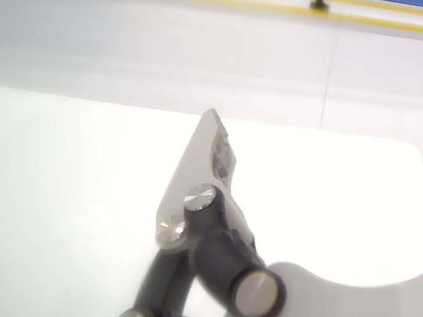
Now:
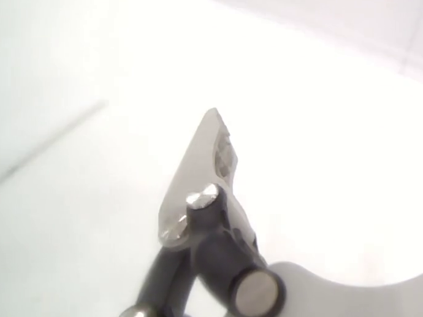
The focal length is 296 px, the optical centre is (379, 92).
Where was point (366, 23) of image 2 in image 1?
[281, 68]
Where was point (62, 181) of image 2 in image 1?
out of view
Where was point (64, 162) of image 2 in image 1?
out of view
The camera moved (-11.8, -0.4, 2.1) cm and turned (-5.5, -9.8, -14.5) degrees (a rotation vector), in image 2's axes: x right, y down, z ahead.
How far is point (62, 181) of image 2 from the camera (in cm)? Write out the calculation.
In image 1: out of view, so can't triangulate
Depth by eye ≈ 28.2 cm
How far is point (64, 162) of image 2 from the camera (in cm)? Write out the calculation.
In image 1: out of view, so can't triangulate
Depth by eye ≈ 29.3 cm
